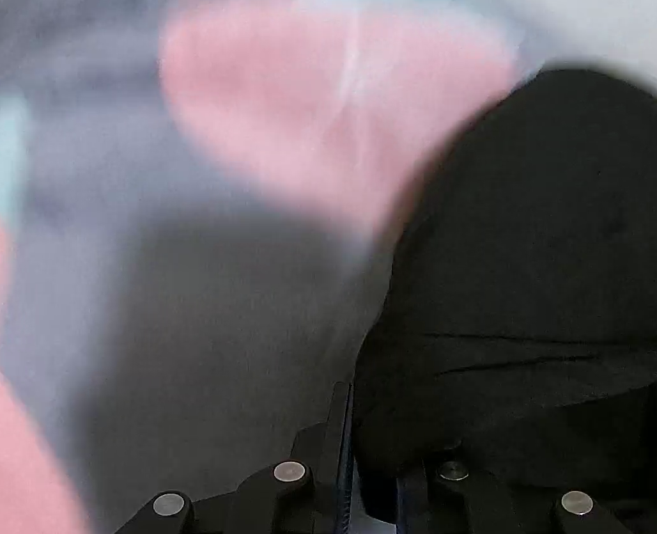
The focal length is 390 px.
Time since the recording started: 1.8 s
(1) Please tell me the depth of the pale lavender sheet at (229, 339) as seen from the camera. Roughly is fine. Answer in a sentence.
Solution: The pale lavender sheet at (229, 339) sits about 13 centimeters away.
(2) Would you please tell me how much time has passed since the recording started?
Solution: 1.8 seconds
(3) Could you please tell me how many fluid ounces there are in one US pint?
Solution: There are 16 US fluid ounces in one US pint.
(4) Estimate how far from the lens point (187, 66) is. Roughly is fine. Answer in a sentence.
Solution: It's about 17 centimeters away.
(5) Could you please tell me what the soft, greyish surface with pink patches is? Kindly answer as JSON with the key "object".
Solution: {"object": "patterned cloth"}
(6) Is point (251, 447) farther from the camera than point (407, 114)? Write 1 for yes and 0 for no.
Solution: 0
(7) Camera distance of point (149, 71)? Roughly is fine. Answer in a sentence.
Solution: Its depth is about 17 centimeters.
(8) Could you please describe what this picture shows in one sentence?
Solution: A black gripper is at the bottom of the view, close to a dark, rounded, fabric-like item lying on a greyish-lavender cloth with pink and pale teal shapes.
